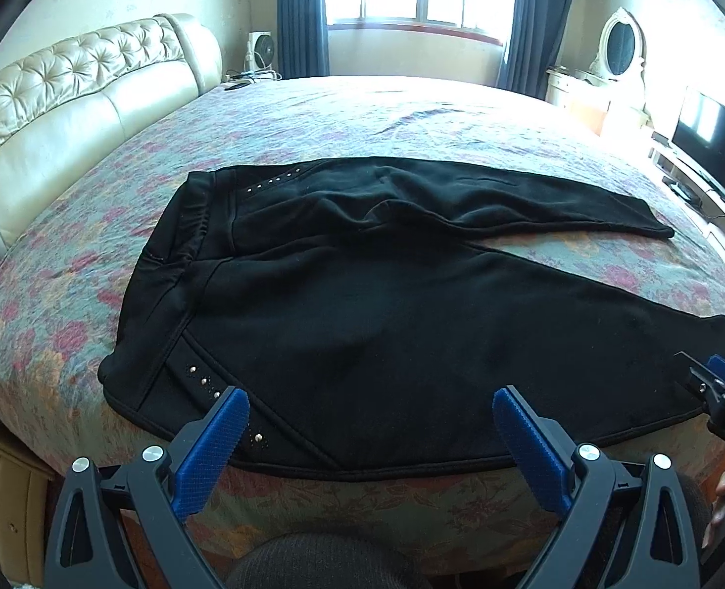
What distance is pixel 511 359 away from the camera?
0.221 metres

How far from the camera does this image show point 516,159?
548mm

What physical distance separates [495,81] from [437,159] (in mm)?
3079

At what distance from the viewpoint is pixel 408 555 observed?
13.2cm

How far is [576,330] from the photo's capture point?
0.769 ft

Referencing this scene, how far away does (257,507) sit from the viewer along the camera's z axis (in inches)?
6.05

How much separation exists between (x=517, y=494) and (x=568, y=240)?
13.57 inches

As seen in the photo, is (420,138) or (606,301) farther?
(420,138)

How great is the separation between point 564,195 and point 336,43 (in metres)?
3.105

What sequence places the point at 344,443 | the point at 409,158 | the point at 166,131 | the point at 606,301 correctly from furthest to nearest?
the point at 166,131
the point at 409,158
the point at 606,301
the point at 344,443

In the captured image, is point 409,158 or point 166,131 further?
point 166,131

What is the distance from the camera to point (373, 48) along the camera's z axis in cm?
232.1

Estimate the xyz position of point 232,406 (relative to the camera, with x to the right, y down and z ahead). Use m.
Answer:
(-0.048, 0.041, 0.099)

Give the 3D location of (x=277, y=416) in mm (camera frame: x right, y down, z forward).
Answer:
(-57, 81, 186)

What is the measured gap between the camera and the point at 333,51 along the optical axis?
2359mm

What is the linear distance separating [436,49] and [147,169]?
3.065 m

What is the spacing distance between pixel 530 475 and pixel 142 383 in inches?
10.26

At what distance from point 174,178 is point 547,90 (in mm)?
3434

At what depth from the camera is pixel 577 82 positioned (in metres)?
1.637

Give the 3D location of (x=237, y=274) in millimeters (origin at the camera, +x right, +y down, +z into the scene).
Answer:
(-115, -19, 262)

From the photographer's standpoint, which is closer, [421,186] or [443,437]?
[443,437]

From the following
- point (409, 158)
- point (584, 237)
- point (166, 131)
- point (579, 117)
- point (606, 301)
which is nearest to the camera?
point (606, 301)

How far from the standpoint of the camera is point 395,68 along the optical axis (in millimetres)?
2467
